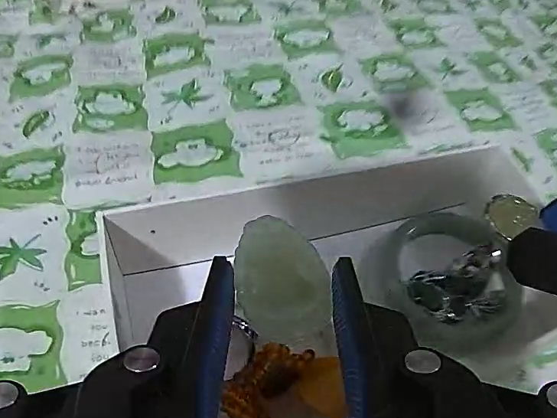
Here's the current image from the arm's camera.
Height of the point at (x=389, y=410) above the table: 0.100 meters
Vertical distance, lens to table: 0.179 meters
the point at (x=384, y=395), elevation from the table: 0.099 meters
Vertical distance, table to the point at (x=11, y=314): 0.000 meters
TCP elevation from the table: 0.062 meters
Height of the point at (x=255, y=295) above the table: 0.064 meters
